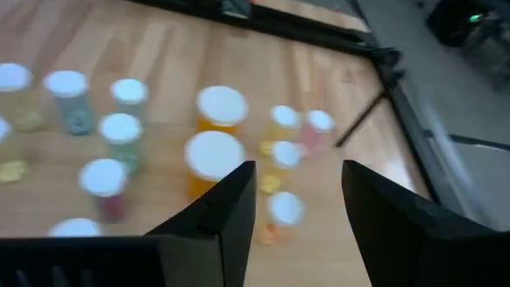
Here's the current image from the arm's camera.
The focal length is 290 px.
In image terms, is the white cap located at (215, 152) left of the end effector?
yes
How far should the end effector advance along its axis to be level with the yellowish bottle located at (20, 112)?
0.136 m forward.
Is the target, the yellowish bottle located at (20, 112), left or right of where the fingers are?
The answer is left.
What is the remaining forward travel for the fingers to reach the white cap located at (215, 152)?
That'd be 0.110 m.
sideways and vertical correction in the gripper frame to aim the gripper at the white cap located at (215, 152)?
It's 0.061 m left and 0.043 m down in the gripper's frame.
